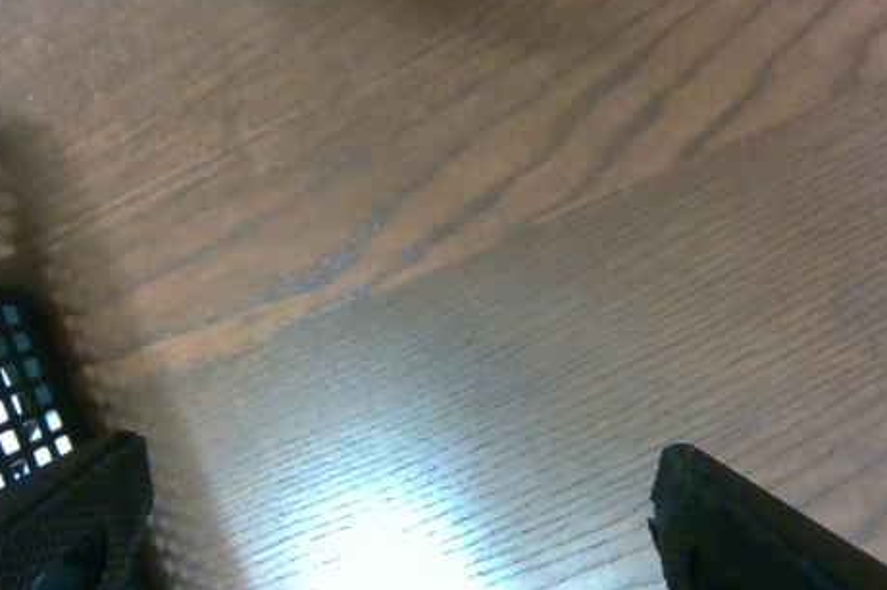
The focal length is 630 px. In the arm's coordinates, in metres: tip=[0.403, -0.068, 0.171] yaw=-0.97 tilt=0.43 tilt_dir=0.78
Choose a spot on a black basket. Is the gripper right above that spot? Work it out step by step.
Black basket: at (2, 416)
Spot straight below the gripper: (430, 334)
Offset right in the picture ≈ -0.162 m
Offset up in the picture ≈ -0.028 m
Picture right, in the arm's axes = (cos(yaw), sin(yaw)) = (cos(-0.97), sin(-0.97)) = (0.565, -0.825)
Picture up, in the arm's axes = (-sin(yaw), cos(yaw)) = (0.825, 0.565)
Move = offset right × picture right + offset up × picture up = -0.162 × (0.565, -0.825) + (-0.028) × (0.825, 0.565) = (-0.115, 0.118) m
Goal = tip + move = (0.403, -0.068) + (-0.115, 0.118) = (0.288, 0.050) m
Distance to move = √((-0.115)² + 0.118²) = 0.165 m
Lined up (within 0.02 m)? 0.165 ≥ 0.02, so no
